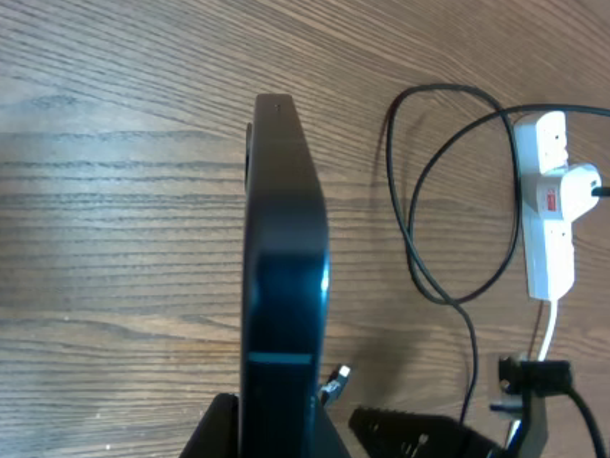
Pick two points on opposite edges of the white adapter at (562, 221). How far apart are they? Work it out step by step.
Real span ~ 19.9 cm
Opposite edges: (554, 111), (568, 288)
Span in the image = sqrt((568 - 554)**2 + (288 - 111)**2) = 178 px
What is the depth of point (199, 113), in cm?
29.8
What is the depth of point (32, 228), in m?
0.254
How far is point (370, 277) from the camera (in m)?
0.397
